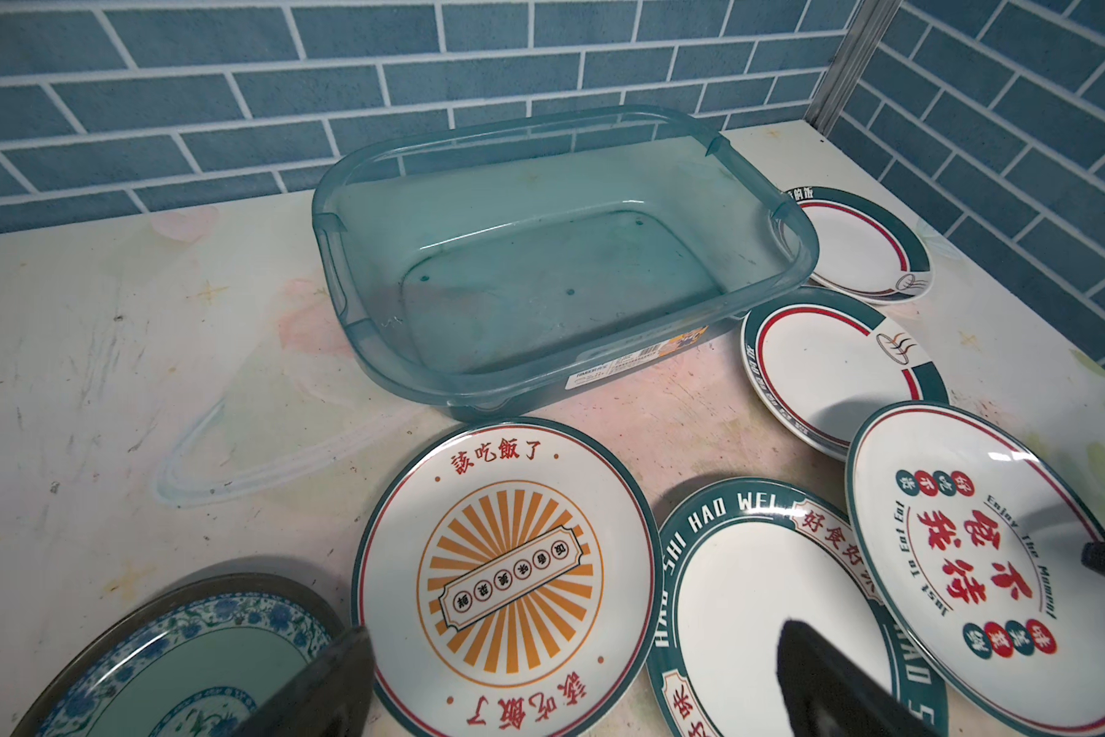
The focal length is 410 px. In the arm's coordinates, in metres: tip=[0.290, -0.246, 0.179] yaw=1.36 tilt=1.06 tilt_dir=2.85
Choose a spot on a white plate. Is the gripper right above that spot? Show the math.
White plate: pixel (509, 574)
Spot straight below the gripper: (536, 664)
Offset right in the picture ~ -0.019 m
Offset up in the picture ~ 0.045 m
Picture right, in the arm's axes = (cos(yaw), sin(yaw)) = (cos(1.36), sin(1.36)) = (0.209, 0.978)
Picture up, in the arm's axes = (-sin(yaw), cos(yaw)) = (-0.978, 0.209)
Move = offset right * picture right + offset up * picture up = -0.019 * (0.209, 0.978) + 0.045 * (-0.978, 0.209) = (-0.048, -0.009) m
Goal = tip + move = (0.290, -0.246) + (-0.048, -0.009) = (0.242, -0.255) m
Distance to move = sqrt((-0.048)**2 + (-0.009)**2) = 0.049 m
Lined up (within 0.02 m)? 0.049 >= 0.02, so no
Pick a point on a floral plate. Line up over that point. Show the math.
Floral plate: pixel (198, 656)
Spot straight below the gripper: (536, 664)
Offset right in the picture ~ -0.184 m
Offset up in the picture ~ 0.004 m
Picture right, in the arm's axes = (cos(yaw), sin(yaw)) = (cos(1.36), sin(1.36)) = (0.209, 0.978)
Picture up, in the arm's axes = (-sin(yaw), cos(yaw)) = (-0.978, 0.209)
Move = offset right * picture right + offset up * picture up = -0.184 * (0.209, 0.978) + 0.004 * (-0.978, 0.209) = (-0.042, -0.179) m
Goal = tip + move = (0.290, -0.246) + (-0.042, -0.179) = (0.248, -0.425) m
Distance to move = sqrt((-0.042)**2 + (-0.179)**2) = 0.184 m
Lined up before moving (within 0.02 m)? 0.184 >= 0.02, so no
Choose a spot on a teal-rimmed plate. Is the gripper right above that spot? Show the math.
Teal-rimmed plate: pixel (763, 561)
Spot straight below the gripper: (536, 664)
Offset right in the picture ~ 0.152 m
Offset up in the picture ~ 0.056 m
Picture right, in the arm's axes = (cos(yaw), sin(yaw)) = (cos(1.36), sin(1.36)) = (0.209, 0.978)
Picture up, in the arm's axes = (-sin(yaw), cos(yaw)) = (-0.978, 0.209)
Move = offset right * picture right + offset up * picture up = 0.152 * (0.209, 0.978) + 0.056 * (-0.978, 0.209) = (-0.023, 0.160) m
Goal = tip + move = (0.290, -0.246) + (-0.023, 0.160) = (0.267, -0.086) m
Distance to move = sqrt((-0.023)**2 + 0.160**2) = 0.162 m
Lined up (within 0.02 m)? 0.162 >= 0.02, so no
